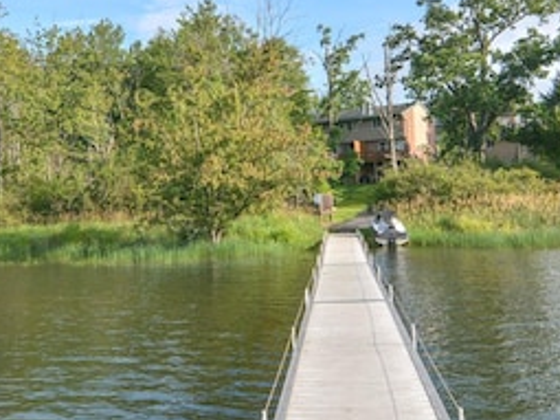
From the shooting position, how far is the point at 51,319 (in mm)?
18639

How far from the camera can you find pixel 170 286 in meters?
23.2

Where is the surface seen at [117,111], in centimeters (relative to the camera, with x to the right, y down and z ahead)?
(-1142, -698, 5477)

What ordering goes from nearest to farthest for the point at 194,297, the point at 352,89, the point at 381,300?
the point at 381,300 → the point at 194,297 → the point at 352,89

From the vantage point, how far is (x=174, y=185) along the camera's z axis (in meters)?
30.9

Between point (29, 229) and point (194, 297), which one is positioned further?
point (29, 229)

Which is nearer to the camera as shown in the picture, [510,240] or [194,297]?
[194,297]

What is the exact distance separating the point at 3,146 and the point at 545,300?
31.4m

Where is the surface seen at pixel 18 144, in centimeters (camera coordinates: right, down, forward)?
(-1394, -355, 4164)

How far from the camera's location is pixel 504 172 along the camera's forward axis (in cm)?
4027

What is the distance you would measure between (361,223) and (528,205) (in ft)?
23.3

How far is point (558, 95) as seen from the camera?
52.4 m

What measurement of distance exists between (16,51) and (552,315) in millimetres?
34631

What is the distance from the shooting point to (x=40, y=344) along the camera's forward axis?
16165mm

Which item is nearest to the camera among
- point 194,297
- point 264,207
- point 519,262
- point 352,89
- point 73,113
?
point 194,297

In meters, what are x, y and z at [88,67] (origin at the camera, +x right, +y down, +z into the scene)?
(-14.30, -10.71, 58.10)

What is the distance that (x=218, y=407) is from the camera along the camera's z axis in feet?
38.2

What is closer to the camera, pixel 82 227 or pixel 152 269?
pixel 152 269

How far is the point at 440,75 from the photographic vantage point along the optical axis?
170 feet

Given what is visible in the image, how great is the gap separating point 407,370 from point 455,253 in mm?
17717

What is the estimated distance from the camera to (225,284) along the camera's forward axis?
76.2ft

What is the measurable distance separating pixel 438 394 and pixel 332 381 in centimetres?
143

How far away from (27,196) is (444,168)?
2030 centimetres
